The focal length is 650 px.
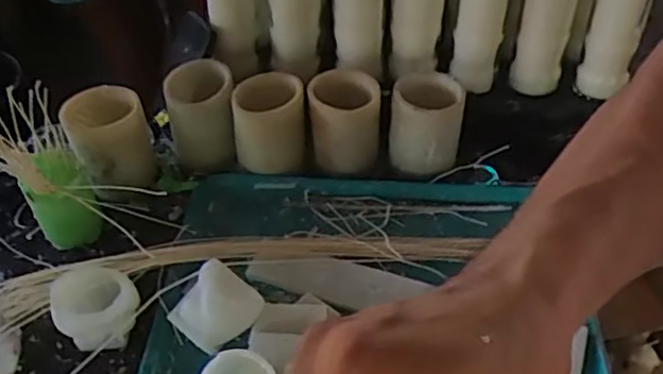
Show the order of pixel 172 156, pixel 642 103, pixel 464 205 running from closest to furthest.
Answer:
pixel 642 103
pixel 464 205
pixel 172 156

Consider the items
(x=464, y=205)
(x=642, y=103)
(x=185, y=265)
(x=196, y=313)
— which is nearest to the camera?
(x=642, y=103)

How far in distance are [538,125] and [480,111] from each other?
0.089 meters

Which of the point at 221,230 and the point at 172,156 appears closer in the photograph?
the point at 221,230

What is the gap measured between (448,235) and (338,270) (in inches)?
5.49

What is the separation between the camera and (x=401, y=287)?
69.4cm

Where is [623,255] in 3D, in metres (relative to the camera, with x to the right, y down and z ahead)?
(0.130, 0.031, 0.289)

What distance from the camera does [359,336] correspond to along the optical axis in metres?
0.213

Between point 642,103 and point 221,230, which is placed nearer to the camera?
point 642,103

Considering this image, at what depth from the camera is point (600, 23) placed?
2.599 feet

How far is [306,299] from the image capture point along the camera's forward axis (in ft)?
2.193

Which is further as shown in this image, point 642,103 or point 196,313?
point 196,313

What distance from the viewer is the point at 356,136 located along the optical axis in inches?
30.46

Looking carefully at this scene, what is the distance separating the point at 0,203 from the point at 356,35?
0.511 m

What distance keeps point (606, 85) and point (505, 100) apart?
12.5 cm

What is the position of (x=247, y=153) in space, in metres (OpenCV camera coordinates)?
(-0.106, -0.042, 0.814)

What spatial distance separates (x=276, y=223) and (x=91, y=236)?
220 millimetres

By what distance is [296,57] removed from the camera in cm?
87.6

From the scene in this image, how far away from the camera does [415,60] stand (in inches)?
33.73

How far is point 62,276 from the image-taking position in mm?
643

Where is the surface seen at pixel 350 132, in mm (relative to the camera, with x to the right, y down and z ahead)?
(22, -65, 767)

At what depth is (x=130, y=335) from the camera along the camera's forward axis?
689 mm

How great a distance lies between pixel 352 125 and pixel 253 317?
250 mm
